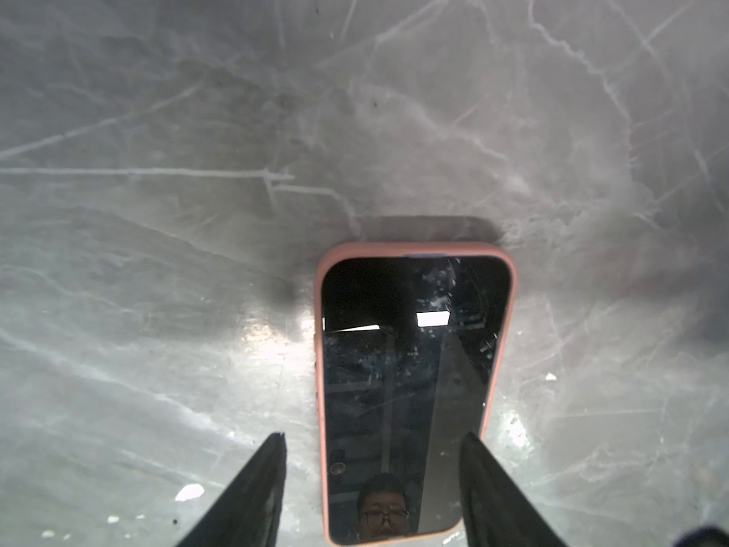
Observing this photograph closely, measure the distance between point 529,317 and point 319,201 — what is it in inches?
3.94

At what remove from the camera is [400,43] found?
0.091 metres

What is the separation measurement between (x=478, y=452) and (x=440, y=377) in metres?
0.045

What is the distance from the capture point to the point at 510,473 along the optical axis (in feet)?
0.544

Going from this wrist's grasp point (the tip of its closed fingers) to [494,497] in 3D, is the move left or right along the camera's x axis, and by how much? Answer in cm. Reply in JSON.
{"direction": "right", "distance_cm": 2.6}

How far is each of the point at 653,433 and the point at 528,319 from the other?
0.124m

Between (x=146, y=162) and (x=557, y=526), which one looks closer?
(x=146, y=162)

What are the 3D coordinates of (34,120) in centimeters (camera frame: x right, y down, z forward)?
(-9.1, -4.0, 8.8)

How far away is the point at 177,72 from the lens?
0.287ft

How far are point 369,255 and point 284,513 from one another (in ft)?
0.450

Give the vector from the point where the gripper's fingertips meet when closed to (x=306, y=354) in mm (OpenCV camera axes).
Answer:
(-26, -21, 30)

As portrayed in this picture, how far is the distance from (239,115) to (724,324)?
9.24 inches

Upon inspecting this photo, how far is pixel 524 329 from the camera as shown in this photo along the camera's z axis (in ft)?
0.435

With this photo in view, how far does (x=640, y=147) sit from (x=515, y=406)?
0.381 feet

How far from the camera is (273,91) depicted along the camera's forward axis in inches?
3.60

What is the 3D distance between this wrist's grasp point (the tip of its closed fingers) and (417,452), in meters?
0.054

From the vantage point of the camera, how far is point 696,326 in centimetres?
14.4

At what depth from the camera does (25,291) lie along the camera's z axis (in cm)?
10.3

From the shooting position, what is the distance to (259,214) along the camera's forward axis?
103 millimetres

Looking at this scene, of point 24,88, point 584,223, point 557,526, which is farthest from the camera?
point 557,526

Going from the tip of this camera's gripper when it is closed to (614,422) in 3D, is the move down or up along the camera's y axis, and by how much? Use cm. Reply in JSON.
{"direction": "down", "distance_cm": 2.5}

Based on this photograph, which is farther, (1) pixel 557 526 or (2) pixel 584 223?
(1) pixel 557 526

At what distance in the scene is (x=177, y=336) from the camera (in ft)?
0.377

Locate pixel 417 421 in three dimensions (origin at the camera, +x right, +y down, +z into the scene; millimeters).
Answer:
(23, 60, 130)

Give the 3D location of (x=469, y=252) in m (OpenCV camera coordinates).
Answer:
(0.037, -0.007, 0.105)

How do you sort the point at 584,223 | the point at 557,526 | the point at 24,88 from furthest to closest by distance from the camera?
1. the point at 557,526
2. the point at 584,223
3. the point at 24,88
